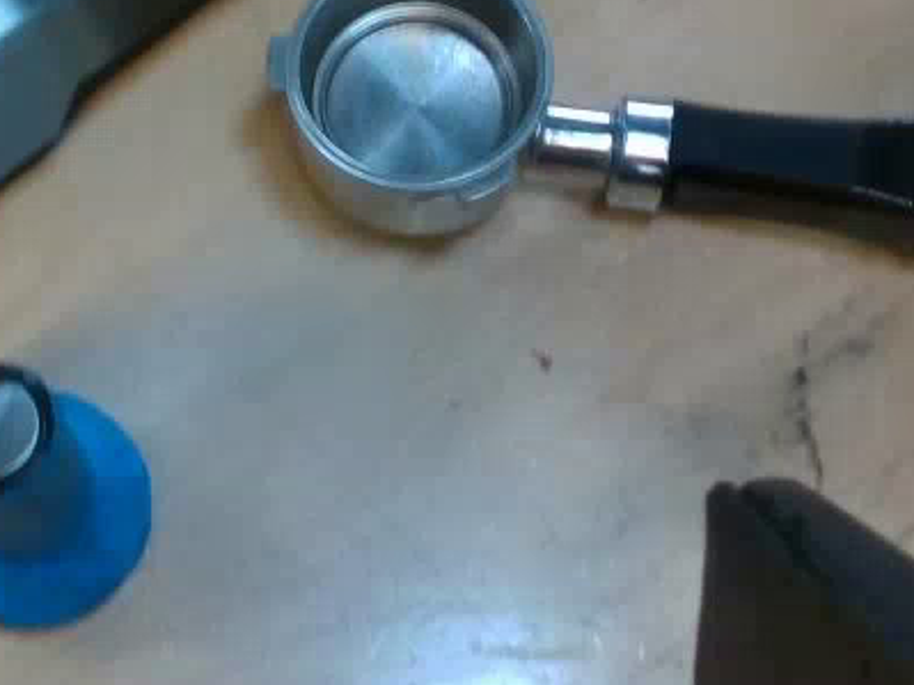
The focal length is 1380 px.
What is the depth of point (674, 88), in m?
0.354
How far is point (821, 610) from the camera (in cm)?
9.7
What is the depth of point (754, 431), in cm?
32.2
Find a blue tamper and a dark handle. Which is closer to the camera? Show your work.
Blue tamper: at (28, 518), depth ≈ 26.0 cm
Dark handle: at (905, 186), depth ≈ 31.5 cm
Comparison: 26.0 < 31.5
Answer: blue tamper
